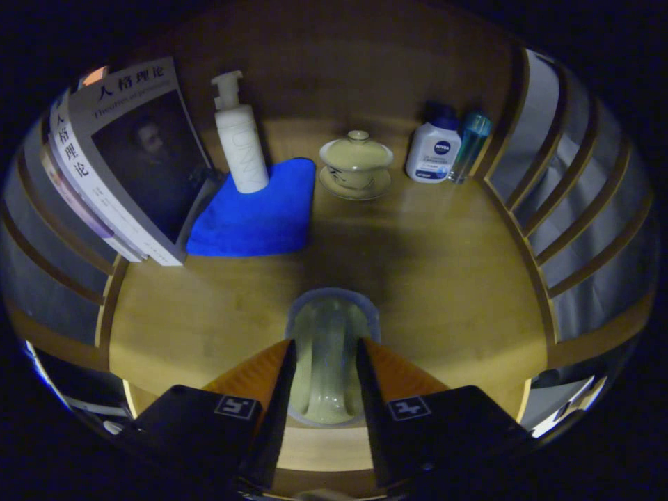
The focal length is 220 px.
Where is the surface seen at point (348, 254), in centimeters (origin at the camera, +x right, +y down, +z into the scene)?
(1.5, 0.4, 22.3)

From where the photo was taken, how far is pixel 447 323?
177mm

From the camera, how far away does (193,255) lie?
219 millimetres

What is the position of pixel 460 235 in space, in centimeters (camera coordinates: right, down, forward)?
(15.3, -2.1, 23.9)

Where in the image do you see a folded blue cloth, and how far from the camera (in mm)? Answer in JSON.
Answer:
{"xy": [259, 211], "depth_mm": 239}

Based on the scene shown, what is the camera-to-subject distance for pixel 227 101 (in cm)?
16.1

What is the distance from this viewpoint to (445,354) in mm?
160

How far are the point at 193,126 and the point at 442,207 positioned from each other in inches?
13.77

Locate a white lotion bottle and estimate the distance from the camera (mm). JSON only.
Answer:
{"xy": [433, 150], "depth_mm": 233}

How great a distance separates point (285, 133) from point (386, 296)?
0.813 feet

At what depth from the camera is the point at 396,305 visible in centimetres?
19.0

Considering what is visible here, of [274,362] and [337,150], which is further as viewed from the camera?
[337,150]

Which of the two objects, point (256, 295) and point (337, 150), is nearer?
point (256, 295)

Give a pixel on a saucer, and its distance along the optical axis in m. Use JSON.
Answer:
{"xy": [355, 194], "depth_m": 0.254}

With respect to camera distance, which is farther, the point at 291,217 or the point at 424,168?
the point at 424,168

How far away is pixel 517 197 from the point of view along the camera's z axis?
21.2 centimetres

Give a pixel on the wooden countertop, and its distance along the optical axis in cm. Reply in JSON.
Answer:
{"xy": [437, 278], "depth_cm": 20.6}

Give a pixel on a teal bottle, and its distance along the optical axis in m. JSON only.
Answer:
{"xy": [472, 142], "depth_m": 0.223}

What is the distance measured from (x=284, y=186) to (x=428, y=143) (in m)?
0.189

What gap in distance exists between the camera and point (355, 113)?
0.719 ft

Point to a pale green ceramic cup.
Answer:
(328, 327)

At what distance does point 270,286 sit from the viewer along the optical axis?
0.660 feet

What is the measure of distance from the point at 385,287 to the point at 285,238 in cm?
11.1
